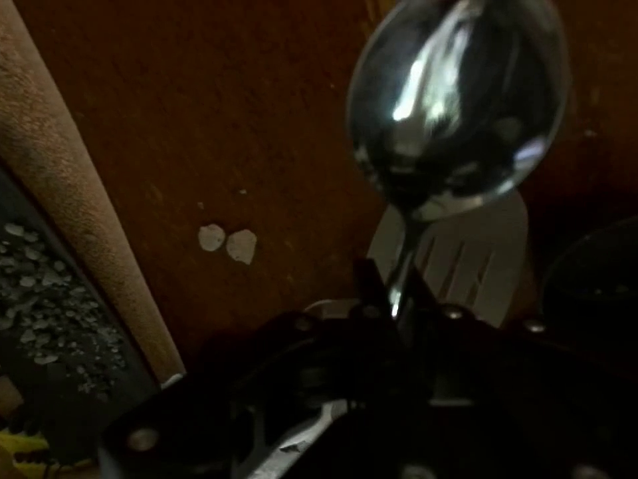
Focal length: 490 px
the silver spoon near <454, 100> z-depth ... 128mm
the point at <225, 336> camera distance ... 308mm
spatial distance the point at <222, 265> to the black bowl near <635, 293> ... 216mm
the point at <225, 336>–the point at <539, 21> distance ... 247mm
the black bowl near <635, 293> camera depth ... 253mm
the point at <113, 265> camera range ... 280mm
